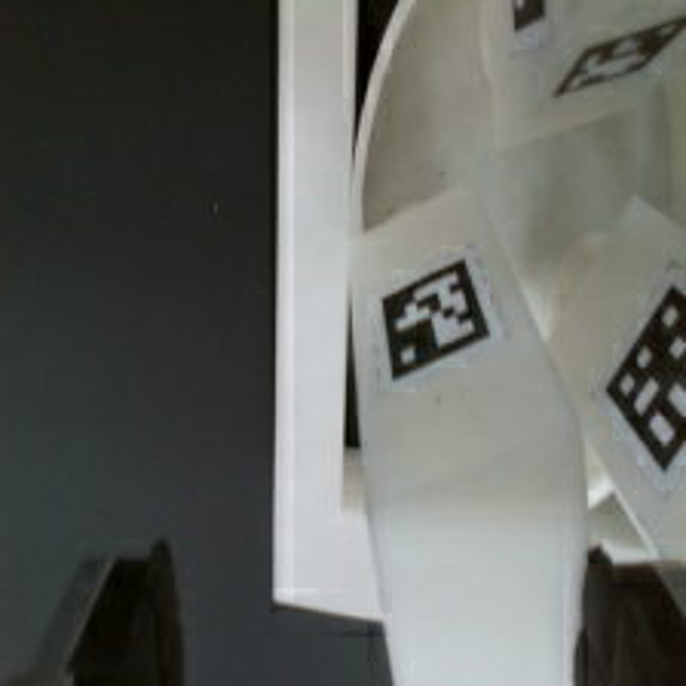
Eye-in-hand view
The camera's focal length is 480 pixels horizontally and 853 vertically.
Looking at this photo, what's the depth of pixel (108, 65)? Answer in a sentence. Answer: The depth is 15.6 centimeters.
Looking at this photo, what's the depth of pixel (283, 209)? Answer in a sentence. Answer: The depth is 13.4 centimeters.
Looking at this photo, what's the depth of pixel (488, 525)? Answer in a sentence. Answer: The depth is 7.7 centimeters.
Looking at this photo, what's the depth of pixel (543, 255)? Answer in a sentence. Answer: The depth is 15.5 centimeters.
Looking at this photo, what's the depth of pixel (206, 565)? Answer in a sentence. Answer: The depth is 18.3 centimeters.
